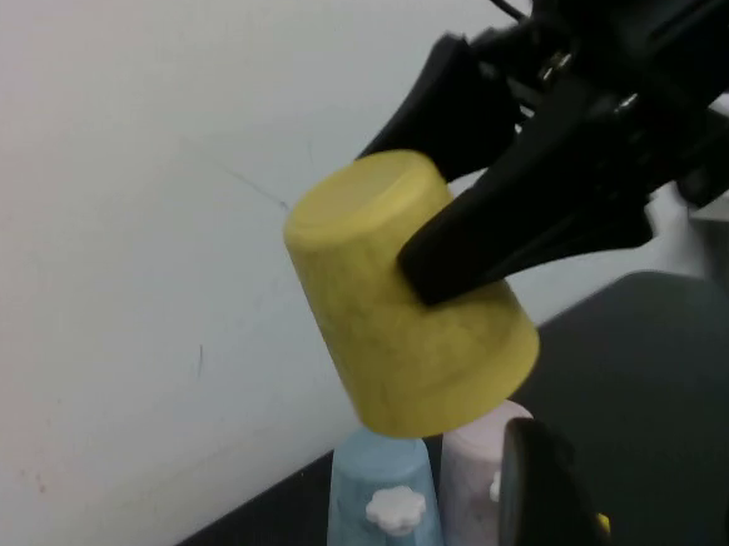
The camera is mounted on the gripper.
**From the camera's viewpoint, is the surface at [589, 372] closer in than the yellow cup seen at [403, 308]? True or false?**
false

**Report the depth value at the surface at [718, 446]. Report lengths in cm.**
73.8 cm

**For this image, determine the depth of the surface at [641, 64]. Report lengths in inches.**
8.8 in

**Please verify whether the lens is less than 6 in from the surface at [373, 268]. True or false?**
false

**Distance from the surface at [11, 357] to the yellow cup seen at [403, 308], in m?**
0.384 m

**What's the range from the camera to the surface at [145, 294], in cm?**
60.1 cm

